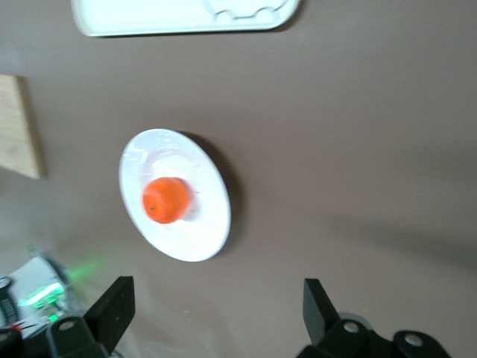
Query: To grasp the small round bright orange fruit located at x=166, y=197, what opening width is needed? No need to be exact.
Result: Roughly 72 mm
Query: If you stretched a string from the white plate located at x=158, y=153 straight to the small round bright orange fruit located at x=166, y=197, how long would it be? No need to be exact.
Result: Roughly 81 mm
